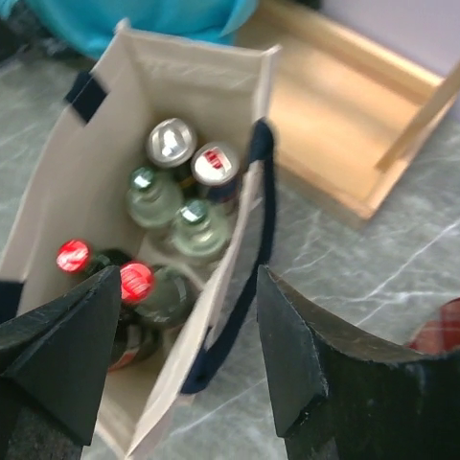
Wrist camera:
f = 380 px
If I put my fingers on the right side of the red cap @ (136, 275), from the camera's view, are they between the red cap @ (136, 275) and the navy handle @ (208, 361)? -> yes
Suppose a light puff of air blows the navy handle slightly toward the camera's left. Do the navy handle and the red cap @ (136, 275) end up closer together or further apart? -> closer together
